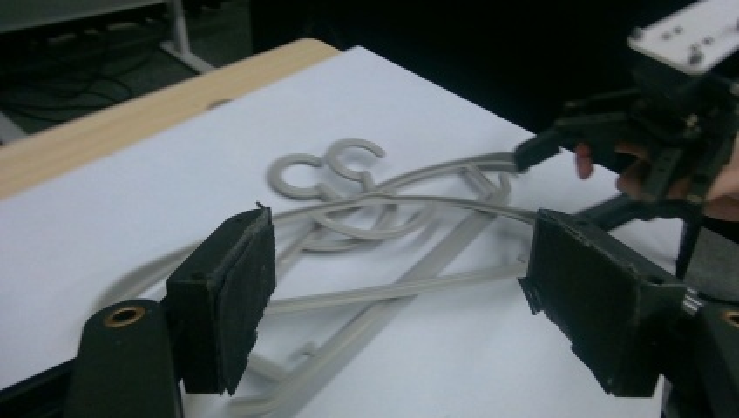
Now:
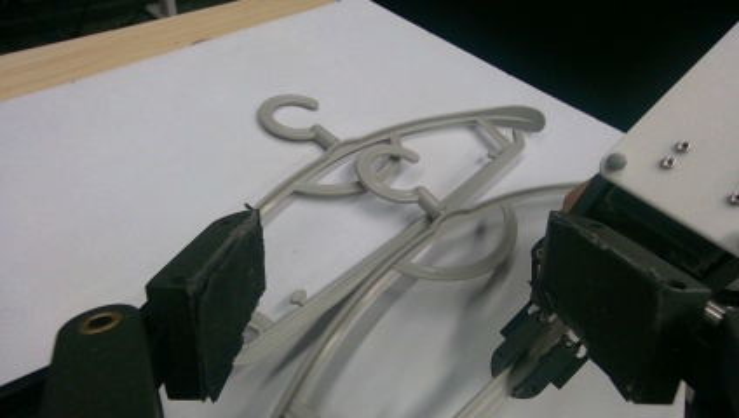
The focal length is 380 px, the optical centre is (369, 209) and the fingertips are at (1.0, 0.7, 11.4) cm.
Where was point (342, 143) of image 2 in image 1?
[344, 199]
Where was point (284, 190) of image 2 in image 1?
[294, 248]
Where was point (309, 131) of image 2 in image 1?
[314, 189]
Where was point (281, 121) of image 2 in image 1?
[288, 180]
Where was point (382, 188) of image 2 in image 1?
[382, 236]
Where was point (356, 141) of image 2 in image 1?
[357, 196]
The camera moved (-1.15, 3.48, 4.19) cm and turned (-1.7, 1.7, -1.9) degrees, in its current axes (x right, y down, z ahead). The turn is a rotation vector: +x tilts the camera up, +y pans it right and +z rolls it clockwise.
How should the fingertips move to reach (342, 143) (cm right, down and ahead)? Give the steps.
In image 1: (344, 199)
Lens distortion: small
Corrected for the turn = (344, 199) rotated by (1.7, -1.7, 1.9) degrees = (333, 187)
Parallax in y = 187 - 143 = 44 px
Pixels from centre = 187 - 209 = -22 px
Depth = (focal length * move down - pixels from centre * move ahead) / parallax = (380 * 3.48 - (-22) * 4.19) / 44 = (1322.4 - (-92.18)) / 44 = 1414.58 / 44 = 32.1 cm
Right of the camera = (x - centre x) * depth / focal length = (342 - 369) * 32.1 / 380 = -2.3 cm
Down from the camera = (y - centre y) * depth / focal length = (143 - 209) * 32.1 / 380 = -5.6 cm
From the fingertips = (right, down, depth) - fingertips = (-2.3, -5.6, 32.1) - (1.0, 0.7, 11.4) = (-3.3, -6.3, 20.7) cm
Between the fingers? no
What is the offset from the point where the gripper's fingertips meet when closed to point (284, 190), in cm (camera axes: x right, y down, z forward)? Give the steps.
In image 1: (294, 248)
Lens distortion: small
Corrected for the turn = (294, 248) rotated by (1.7, -1.7, 1.9) degrees = (281, 234)
Parallax in y = 234 - 190 = 44 px
Pixels from centre = 234 - 209 = 25 px
Depth = (focal length * move down - pixels from centre * move ahead) / parallax = (380 * 3.48 - 25 * 4.19) / 44 = (1322.4 - 104.75) / 44 = 1217.65 / 44 = 27.7 cm
Right of the camera = (x - centre x) * depth / focal length = (284 - 369) * 27.7 / 380 = -6.2 cm
Down from the camera = (y - centre y) * depth / focal length = (190 - 209) * 27.7 / 380 = -1.4 cm
From the fingertips = (right, down, depth) - fingertips = (-6.2, -1.4, 27.7) - (1.0, 0.7, 11.4) = (-7.2, -2.1, 16.3) cm
Between the fingers? no
